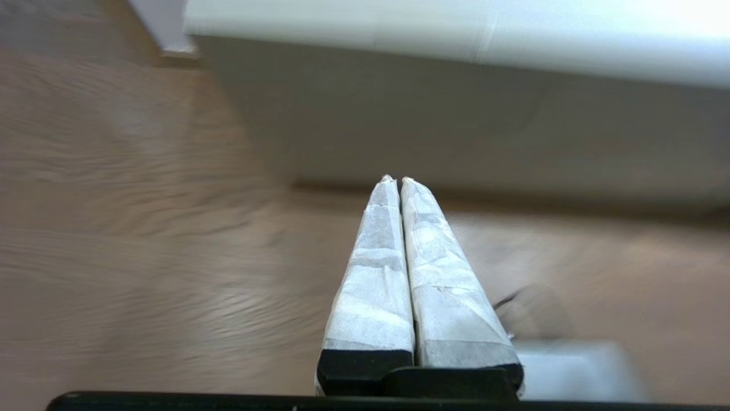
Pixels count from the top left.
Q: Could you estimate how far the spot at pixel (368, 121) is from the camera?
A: 61.6 centimeters
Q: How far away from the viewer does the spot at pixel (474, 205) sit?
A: 101.5 centimeters
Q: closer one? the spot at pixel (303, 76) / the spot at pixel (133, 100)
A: The spot at pixel (303, 76)
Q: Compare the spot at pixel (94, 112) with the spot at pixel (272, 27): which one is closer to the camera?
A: The spot at pixel (272, 27)
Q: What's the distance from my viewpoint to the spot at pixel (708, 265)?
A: 100.2 centimeters
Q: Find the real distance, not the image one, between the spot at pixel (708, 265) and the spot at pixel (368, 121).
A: 104.2 centimeters
